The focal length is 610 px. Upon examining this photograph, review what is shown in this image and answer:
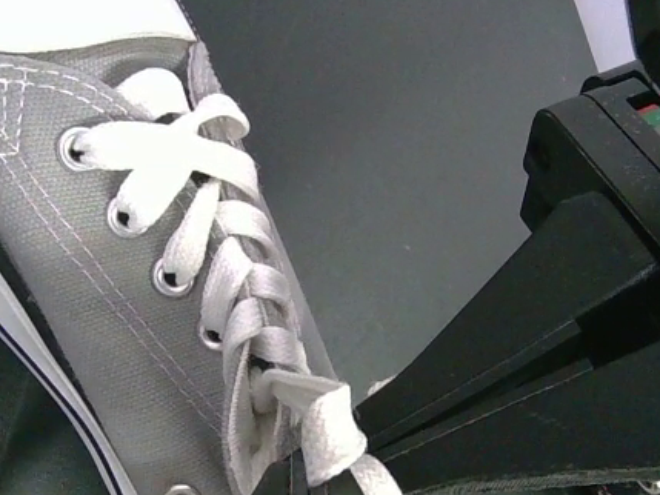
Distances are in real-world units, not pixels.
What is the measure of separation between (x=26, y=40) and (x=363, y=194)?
171mm

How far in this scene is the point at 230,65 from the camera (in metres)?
0.225

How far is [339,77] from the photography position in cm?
27.8

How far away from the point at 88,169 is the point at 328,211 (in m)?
0.140

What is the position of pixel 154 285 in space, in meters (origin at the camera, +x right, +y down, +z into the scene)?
(-0.037, 0.008, 0.127)

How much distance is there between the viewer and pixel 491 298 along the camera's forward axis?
105 mm

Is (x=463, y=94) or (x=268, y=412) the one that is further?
(x=463, y=94)

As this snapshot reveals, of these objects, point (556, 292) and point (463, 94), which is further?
point (463, 94)

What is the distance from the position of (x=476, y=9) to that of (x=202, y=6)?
9.75 inches

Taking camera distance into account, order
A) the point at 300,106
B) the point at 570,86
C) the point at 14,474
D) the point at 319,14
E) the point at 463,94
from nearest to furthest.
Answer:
the point at 14,474
the point at 300,106
the point at 319,14
the point at 463,94
the point at 570,86

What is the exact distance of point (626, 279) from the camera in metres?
0.097

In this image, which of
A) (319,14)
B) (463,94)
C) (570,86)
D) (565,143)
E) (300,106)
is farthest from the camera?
(570,86)

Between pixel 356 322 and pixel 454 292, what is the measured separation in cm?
8.6

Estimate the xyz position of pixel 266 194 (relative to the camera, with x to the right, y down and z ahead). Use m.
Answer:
(-0.024, -0.019, 0.226)

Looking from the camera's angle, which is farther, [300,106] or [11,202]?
[300,106]

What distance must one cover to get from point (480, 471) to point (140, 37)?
0.116m

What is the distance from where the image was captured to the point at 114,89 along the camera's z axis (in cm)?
12.4

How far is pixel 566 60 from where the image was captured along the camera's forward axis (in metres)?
0.546

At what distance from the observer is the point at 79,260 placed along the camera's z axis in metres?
0.120

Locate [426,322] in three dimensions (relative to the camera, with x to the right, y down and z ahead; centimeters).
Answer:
(4.7, 3.6, 29.4)

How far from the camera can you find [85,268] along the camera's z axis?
12.1cm

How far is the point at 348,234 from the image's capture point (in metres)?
0.260

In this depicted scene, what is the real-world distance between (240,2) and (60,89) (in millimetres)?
135
